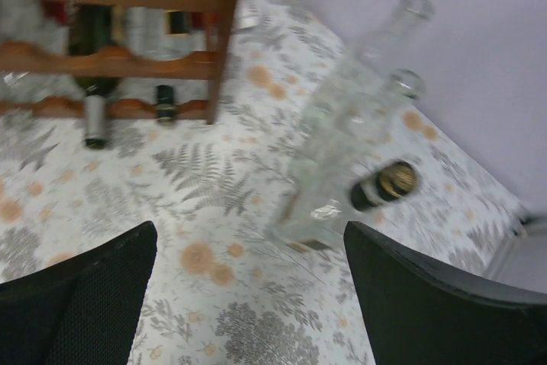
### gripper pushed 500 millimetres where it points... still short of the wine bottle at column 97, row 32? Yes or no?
no

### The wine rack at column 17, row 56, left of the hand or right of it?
left

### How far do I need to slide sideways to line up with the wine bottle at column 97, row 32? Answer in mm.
214 millimetres to the left

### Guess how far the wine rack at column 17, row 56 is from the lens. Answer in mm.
335 millimetres

